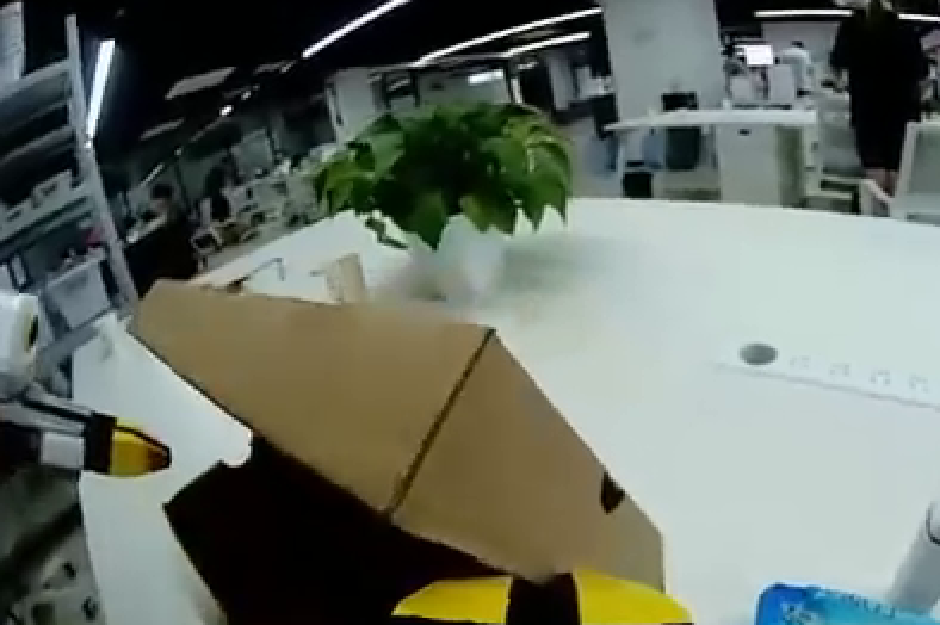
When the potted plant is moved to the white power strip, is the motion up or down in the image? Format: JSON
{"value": "down"}

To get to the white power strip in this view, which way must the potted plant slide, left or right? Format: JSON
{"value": "right"}

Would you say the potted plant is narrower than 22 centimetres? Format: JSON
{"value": false}

